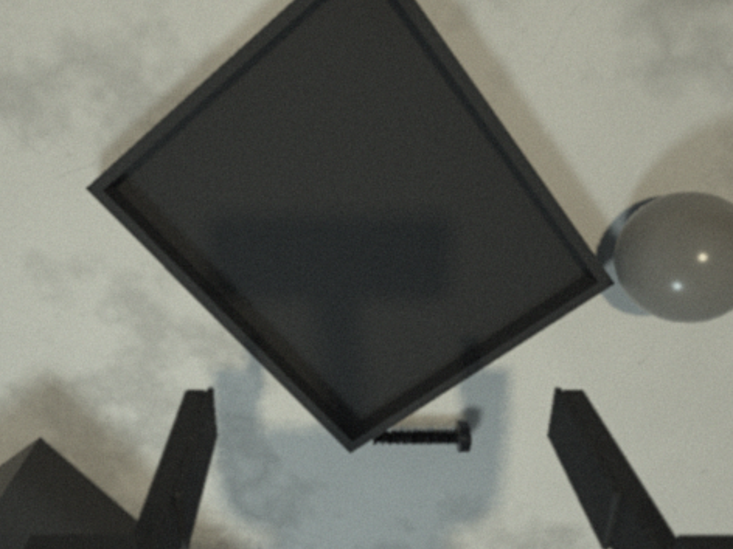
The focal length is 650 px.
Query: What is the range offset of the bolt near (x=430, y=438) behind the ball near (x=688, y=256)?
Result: The bolt near (x=430, y=438) sits 5.7 cm further back.
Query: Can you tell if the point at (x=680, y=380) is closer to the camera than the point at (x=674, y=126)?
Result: no
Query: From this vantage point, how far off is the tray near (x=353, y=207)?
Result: 20.9 cm, roughly.
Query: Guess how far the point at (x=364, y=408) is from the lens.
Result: The point at (x=364, y=408) sits about 24.1 cm away.
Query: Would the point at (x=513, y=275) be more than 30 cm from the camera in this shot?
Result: no
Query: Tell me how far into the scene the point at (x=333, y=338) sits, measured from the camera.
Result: Roughly 22.9 cm from the viewpoint.
